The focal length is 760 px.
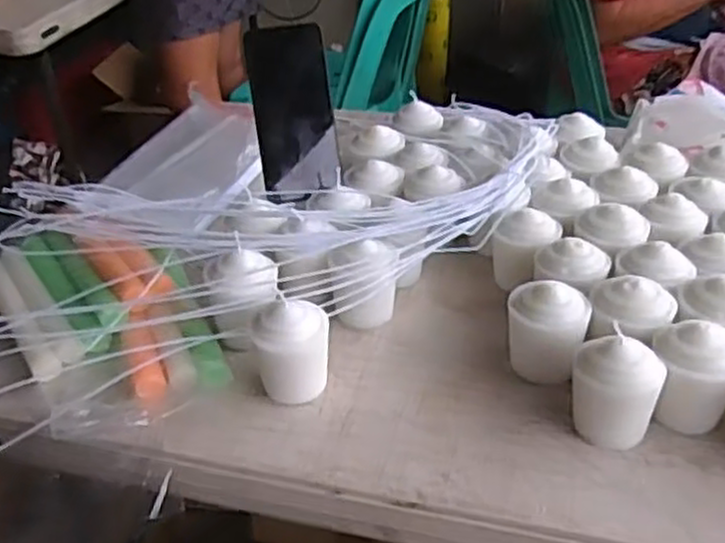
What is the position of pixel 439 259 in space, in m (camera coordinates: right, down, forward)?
(0.071, -0.011, 0.715)

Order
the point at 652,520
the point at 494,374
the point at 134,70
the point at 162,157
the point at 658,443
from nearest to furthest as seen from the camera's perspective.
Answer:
the point at 652,520 → the point at 658,443 → the point at 494,374 → the point at 162,157 → the point at 134,70

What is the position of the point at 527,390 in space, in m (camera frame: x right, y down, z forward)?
(0.122, 0.088, 0.576)

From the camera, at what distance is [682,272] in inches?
23.41

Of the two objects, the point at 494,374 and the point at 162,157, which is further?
the point at 162,157

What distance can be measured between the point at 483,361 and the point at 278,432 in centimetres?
17.3

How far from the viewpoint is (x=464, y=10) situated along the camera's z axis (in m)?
2.33

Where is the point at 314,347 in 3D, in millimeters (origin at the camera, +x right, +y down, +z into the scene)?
(-35, 56, 558)

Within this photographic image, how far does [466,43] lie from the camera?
92.61 inches

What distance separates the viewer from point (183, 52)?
1.61 metres

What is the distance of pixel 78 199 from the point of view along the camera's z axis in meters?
0.73

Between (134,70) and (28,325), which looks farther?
(134,70)

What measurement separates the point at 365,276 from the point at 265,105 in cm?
21.6

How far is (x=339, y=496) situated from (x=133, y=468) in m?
0.15

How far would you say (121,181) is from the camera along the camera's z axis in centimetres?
77.6

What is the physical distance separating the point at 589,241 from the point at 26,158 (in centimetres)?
135.8

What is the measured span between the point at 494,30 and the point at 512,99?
463mm

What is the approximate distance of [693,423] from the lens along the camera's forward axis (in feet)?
1.75

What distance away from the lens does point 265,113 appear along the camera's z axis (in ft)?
2.38

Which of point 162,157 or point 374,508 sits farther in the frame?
point 162,157

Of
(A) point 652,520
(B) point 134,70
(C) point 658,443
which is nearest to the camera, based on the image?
(A) point 652,520

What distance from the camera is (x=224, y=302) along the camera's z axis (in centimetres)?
59.7

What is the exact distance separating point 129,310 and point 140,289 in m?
0.02
